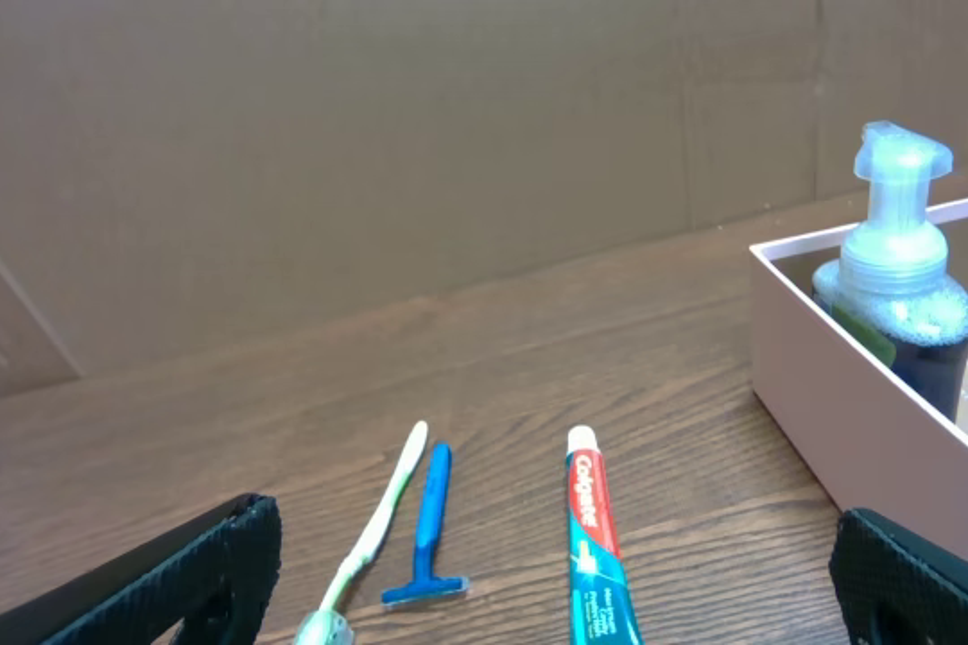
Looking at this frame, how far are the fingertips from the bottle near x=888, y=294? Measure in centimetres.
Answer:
~22.1 centimetres.
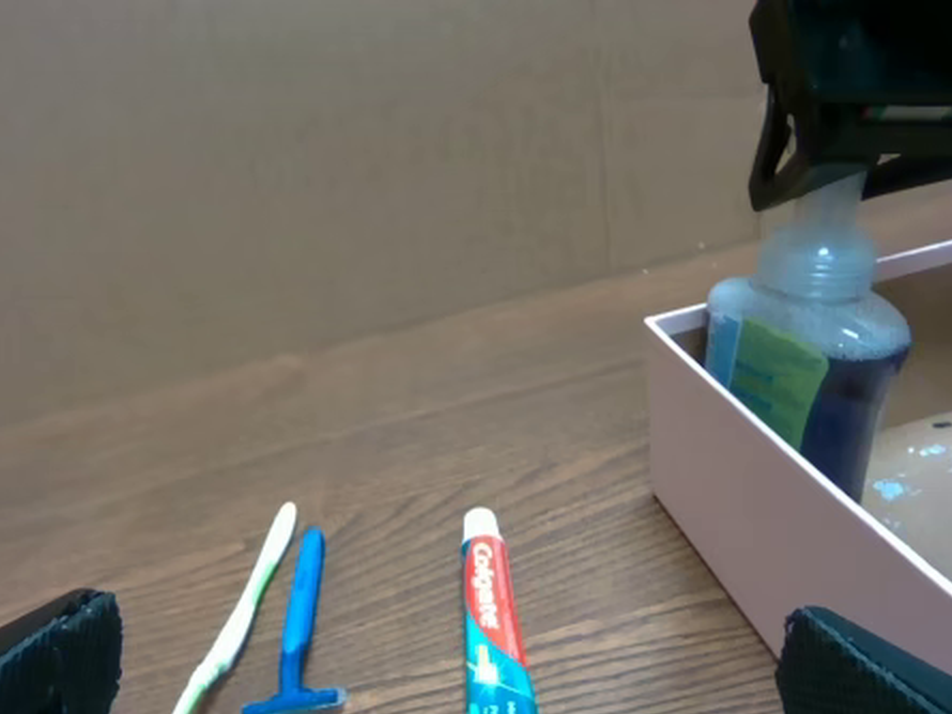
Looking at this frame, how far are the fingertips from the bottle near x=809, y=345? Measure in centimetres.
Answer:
~21.7 centimetres.
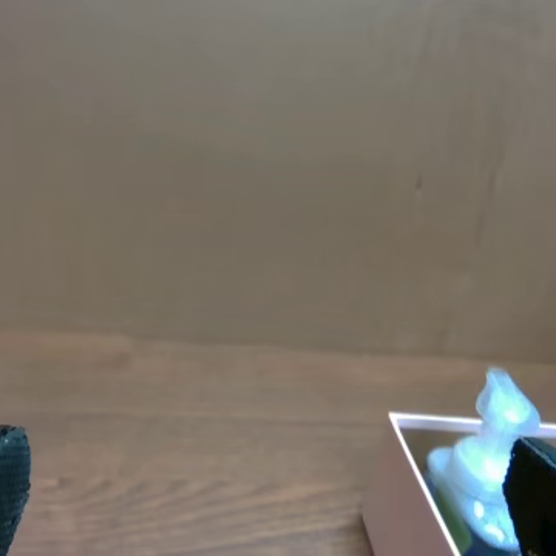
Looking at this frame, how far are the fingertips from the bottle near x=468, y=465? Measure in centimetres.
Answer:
~26.3 centimetres.
